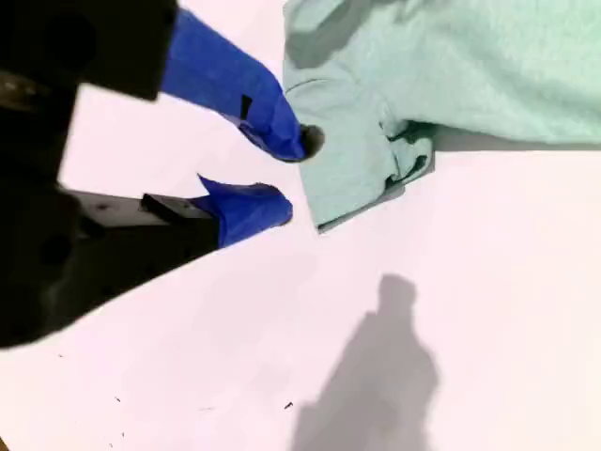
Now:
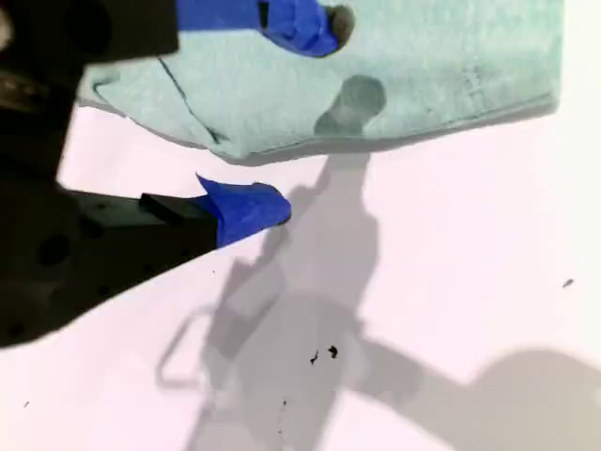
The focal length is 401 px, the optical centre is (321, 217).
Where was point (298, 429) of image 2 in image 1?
out of view
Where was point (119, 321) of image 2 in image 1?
[448, 335]
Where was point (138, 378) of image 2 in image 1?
[492, 409]
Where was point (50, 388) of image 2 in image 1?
[335, 398]
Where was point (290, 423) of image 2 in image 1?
out of view
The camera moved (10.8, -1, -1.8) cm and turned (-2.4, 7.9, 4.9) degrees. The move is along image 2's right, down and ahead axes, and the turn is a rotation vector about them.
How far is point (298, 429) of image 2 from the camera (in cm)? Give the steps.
In image 1: out of view, so can't triangulate
Depth by eye ~ 11.7 cm
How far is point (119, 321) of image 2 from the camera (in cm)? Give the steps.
In image 1: (448, 335)
Lens distortion: too large to triangulate
Depth by eye ~ 16.4 cm
